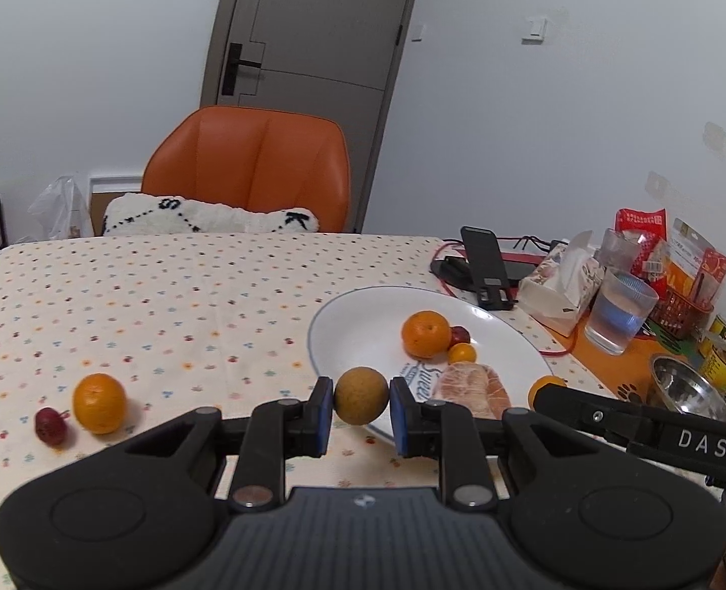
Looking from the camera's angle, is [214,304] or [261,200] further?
[261,200]

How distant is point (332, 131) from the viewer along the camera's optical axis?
2.465 ft

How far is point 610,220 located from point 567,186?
0.539ft

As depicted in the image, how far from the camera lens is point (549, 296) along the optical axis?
43.3 cm

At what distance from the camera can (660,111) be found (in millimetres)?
599

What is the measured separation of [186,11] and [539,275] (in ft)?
5.335

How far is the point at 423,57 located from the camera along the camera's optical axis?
4.597ft

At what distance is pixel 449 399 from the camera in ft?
0.847

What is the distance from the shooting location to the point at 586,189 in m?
0.842

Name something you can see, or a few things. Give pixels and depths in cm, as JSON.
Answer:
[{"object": "white fluffy cushion", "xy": [211, 219], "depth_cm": 69.3}, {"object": "white round plate", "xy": [367, 333], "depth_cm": 33.1}]

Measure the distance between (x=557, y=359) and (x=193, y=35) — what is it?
167.6 centimetres

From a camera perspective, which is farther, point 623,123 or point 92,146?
point 92,146

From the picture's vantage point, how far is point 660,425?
90 millimetres

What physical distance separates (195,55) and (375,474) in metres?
1.662

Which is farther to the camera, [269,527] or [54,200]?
[54,200]

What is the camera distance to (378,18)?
142.0 centimetres

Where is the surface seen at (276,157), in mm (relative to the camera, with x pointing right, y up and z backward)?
(-189, 302, -771)

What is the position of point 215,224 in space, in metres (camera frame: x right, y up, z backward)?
(-0.292, 0.140, -0.695)
